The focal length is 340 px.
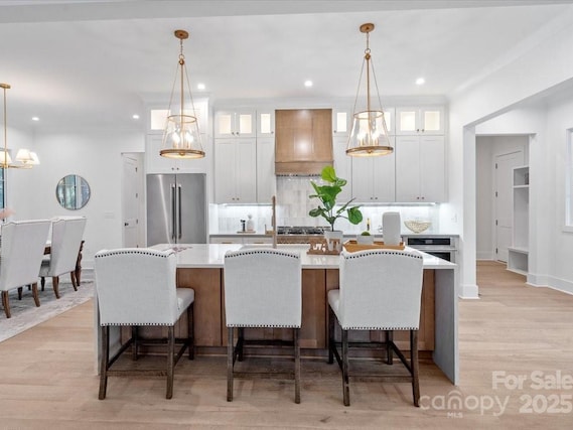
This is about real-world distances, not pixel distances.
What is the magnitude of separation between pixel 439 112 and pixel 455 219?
1627 mm

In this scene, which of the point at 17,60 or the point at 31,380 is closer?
the point at 31,380

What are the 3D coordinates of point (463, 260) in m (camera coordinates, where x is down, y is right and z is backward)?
(0.64, 2.48, -4.90)

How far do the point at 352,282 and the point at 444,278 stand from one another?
0.87 metres

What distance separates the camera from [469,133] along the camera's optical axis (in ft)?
16.0

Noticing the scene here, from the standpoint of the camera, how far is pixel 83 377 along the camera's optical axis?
2562 mm

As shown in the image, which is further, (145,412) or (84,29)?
(84,29)

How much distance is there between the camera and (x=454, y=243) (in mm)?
4960

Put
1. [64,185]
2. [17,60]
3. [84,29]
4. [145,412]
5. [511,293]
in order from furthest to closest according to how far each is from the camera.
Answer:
[64,185] > [511,293] > [17,60] > [84,29] > [145,412]

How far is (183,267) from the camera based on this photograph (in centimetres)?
260

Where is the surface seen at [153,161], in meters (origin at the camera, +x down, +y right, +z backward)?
(-0.79, -1.97, -4.98)

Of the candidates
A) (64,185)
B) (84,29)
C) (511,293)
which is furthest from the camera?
(64,185)

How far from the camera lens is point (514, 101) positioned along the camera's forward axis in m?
3.83

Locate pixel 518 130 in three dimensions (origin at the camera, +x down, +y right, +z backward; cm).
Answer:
(-133, 364, -552)

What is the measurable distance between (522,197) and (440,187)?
2965 mm

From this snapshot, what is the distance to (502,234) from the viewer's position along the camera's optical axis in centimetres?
776

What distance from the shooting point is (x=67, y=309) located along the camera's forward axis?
4.17m

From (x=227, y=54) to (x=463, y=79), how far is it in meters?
3.02

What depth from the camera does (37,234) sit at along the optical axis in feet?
13.3

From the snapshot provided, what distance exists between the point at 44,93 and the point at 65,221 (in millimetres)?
1894

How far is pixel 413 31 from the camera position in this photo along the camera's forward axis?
3236mm

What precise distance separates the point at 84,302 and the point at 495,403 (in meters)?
4.63

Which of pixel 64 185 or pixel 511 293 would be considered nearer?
pixel 511 293
